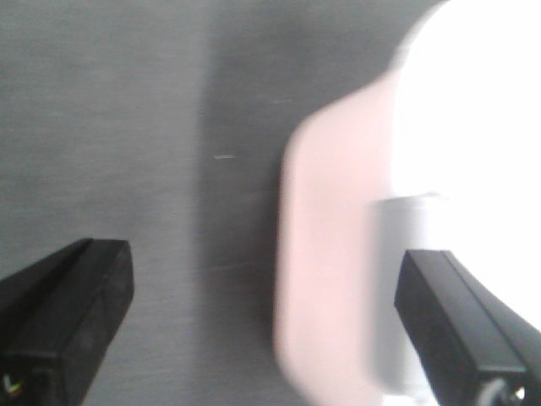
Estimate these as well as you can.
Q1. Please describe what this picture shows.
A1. A blurry pale pink and white object with a grey patch rests on a dark grey surface, between two dark gripper fingers.

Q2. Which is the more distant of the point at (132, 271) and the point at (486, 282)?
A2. the point at (486, 282)

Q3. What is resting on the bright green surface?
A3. The surface is dark grey, not green; a pale pink and white object rests on it.

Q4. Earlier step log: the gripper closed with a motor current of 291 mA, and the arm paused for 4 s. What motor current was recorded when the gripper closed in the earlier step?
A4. 291 mA

